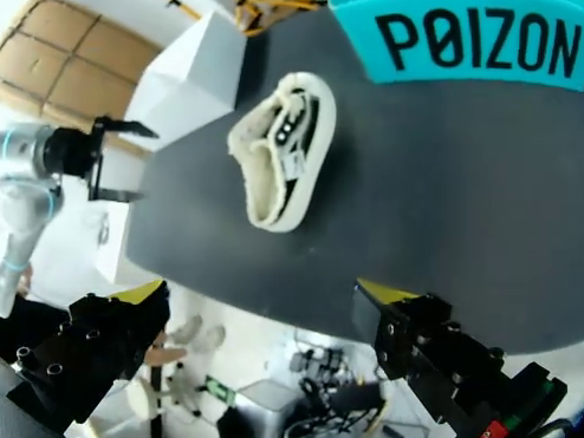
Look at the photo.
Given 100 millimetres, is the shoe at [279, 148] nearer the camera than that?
no
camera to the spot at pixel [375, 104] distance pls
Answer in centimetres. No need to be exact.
34 centimetres
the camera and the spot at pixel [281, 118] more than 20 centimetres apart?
yes
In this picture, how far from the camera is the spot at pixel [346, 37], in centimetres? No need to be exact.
39 centimetres
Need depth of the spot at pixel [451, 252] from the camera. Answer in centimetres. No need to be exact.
25 centimetres
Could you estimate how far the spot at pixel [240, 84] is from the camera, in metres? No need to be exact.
0.53 metres
